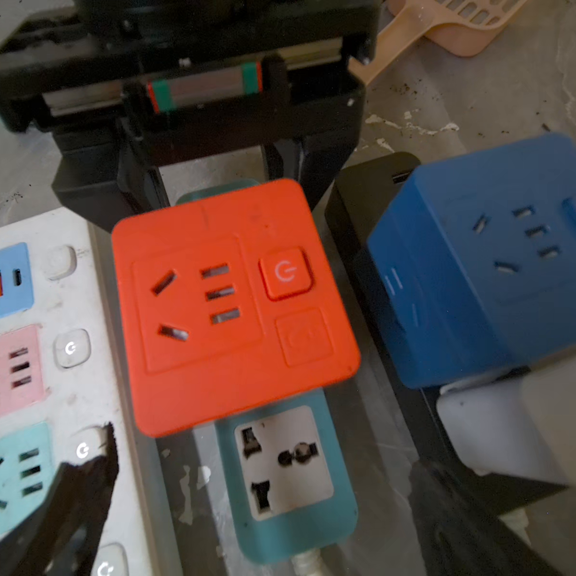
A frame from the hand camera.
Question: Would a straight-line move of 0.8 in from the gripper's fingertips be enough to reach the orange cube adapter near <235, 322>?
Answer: No.

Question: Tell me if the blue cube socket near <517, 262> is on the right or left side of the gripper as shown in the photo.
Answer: right

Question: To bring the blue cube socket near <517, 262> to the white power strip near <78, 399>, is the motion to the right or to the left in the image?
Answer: left

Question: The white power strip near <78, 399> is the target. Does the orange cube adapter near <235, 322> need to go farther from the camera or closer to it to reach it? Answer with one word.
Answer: farther

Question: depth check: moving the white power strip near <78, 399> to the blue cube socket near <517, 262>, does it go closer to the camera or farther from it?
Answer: closer

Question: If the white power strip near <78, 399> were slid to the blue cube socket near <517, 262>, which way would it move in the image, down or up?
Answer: up

